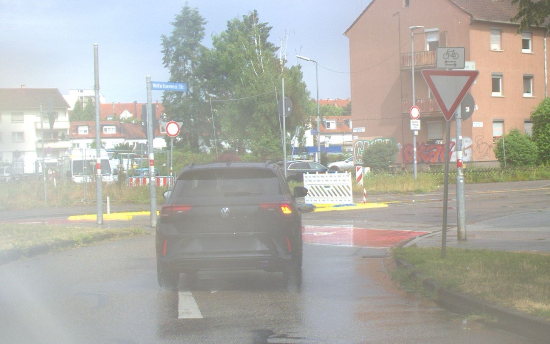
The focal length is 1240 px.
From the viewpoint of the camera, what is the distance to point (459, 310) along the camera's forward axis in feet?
44.0

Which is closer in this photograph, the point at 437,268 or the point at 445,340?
the point at 445,340

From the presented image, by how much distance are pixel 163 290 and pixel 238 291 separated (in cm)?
87

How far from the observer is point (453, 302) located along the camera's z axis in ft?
44.1

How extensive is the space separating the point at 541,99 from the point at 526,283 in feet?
213

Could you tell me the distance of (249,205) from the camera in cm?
1428

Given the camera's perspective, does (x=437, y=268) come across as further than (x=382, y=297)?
Yes

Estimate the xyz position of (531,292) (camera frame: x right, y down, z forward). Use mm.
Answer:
(2745, 1275, 13217)

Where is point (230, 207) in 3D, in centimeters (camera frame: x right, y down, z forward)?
(-51, 40, 1427)

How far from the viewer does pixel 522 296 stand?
12.8 m

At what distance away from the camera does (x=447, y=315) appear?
13.7 meters

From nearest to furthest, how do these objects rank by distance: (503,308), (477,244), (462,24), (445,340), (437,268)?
(445,340) → (503,308) → (437,268) → (477,244) → (462,24)

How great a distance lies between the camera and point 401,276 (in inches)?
638

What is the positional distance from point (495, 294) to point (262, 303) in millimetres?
2827

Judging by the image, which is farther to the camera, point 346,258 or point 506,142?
point 506,142

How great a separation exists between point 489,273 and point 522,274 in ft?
1.68

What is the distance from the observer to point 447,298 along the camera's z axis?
45.2ft

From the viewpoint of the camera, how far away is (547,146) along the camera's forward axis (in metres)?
70.1

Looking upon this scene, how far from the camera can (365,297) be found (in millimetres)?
14301

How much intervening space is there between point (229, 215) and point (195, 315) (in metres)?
1.20

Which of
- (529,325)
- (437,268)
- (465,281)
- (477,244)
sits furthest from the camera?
(477,244)

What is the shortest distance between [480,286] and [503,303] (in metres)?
1.71

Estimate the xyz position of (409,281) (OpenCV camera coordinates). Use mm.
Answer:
(1728, 1387, 15870)
